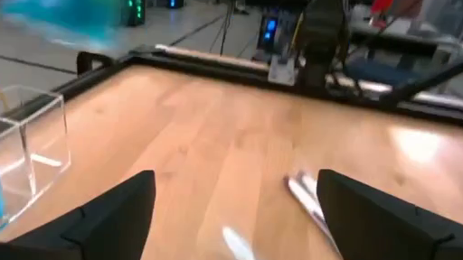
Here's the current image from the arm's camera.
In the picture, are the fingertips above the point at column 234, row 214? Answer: Yes.
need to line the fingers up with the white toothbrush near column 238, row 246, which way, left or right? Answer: Right.
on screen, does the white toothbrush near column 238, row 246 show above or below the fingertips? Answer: Below.
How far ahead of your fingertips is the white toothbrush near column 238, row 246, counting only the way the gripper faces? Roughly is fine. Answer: 10cm.
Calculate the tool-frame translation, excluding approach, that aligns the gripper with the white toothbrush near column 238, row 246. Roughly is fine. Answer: Right by 2cm; down by 12cm.
